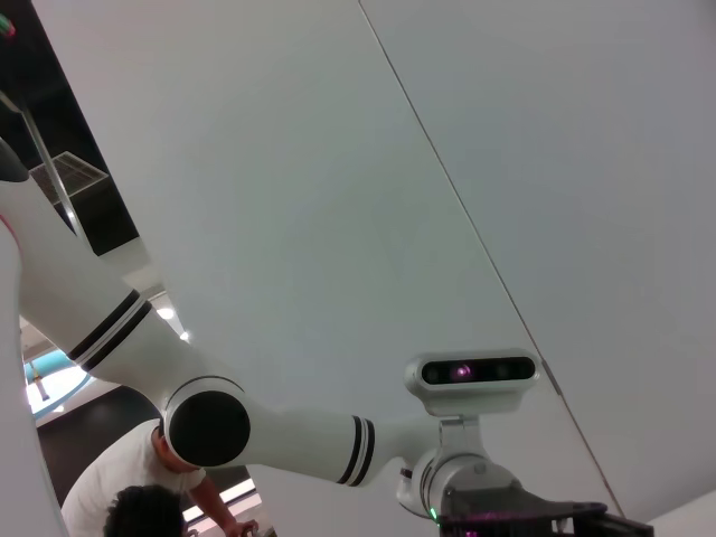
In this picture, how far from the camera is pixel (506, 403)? 56.5 cm
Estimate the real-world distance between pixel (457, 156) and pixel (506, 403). 41.1 cm
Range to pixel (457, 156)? 88.3 cm
